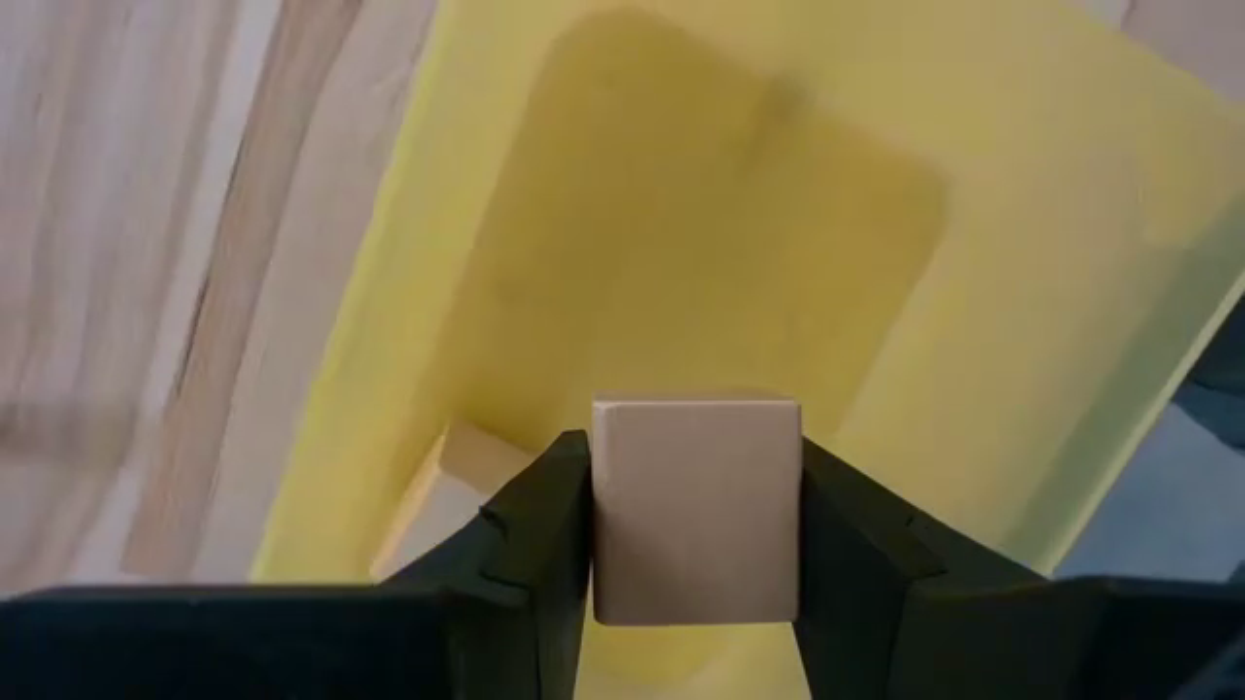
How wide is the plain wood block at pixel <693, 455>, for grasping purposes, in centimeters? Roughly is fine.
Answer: 3 centimeters
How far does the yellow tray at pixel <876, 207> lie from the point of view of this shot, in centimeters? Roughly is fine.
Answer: 16 centimeters
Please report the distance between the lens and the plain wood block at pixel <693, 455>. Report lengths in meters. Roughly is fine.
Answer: 0.08 meters
